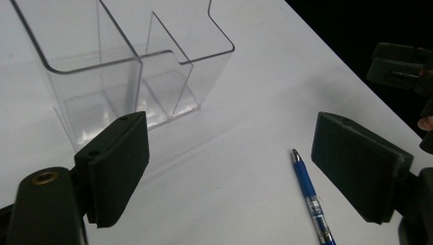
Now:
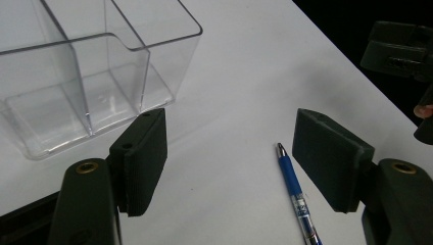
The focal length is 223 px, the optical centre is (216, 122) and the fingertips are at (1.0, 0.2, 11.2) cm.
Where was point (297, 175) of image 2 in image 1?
[311, 179]
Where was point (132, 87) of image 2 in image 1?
[165, 94]
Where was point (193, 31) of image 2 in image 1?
[227, 48]
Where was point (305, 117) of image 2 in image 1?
[328, 121]
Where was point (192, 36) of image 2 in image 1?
[226, 52]
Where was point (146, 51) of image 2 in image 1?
[190, 65]
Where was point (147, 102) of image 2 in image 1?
[177, 109]
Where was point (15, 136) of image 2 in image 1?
[71, 134]
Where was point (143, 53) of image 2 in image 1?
[187, 66]
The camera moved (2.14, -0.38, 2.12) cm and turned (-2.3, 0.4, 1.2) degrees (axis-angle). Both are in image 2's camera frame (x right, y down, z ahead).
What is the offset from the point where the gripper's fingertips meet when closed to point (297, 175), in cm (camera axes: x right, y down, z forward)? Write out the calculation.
Match in image 1: (311, 179)
Lens distortion: small, but there's too little parallax to triangulate reliably
Depth by eye ≈ 23.3 cm
Right of the camera = (x − centre x) × depth / focal length = (297 − 216) × 23.3 / 223 = 8.5 cm
Down from the camera = (y − centre y) × depth / focal length = (175 − 122) × 23.3 / 223 = 5.5 cm
Offset = (right, down, depth) − fingertips = (8.5, 5.5, 23.3) − (1.0, 0.2, 11.2) = (7.5, 5.3, 12.1) cm
Is that point where the fingertips would close? no
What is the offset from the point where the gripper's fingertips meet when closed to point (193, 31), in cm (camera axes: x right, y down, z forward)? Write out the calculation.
Match in image 1: (227, 48)
Lens distortion: small
Without the rotation = (227, 48) rotated by (2.3, -0.4, -1.2) degrees = (224, 38)
Parallax in x = 224 − 193 = 31 px
Pixels from centre = 224 − 216 = 8 px
Depth = (focal length × move right − pixels from centre × move ahead) / parallax = (223 × 2.14 − 8 × 2.12) / 31 = (477.22 − 16.96) / 31 = 460.26 / 31 = 14.8 cm
Right of the camera = (x − centre x) × depth / focal length = (193 − 216) × 14.8 / 223 = -1.5 cm
Down from the camera = (y − centre y) × depth / focal length = (31 − 122) × 14.8 / 223 = -6.0 cm
Offset = (right, down, depth) − fingertips = (-1.5, -6.0, 14.8) − (1.0, 0.2, 11.2) = (-2.5, -6.2, 3.6) cm
Is that point where the fingertips would close? no
